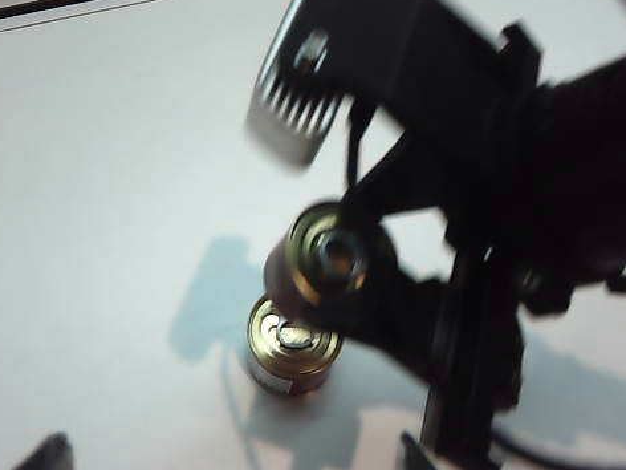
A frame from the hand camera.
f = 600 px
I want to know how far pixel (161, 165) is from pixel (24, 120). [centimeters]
It comes to 11cm.

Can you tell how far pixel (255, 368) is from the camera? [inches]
Maybe 13in.

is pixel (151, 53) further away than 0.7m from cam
No.

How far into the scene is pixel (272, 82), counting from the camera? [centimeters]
Close to 17cm.

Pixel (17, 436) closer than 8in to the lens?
No.

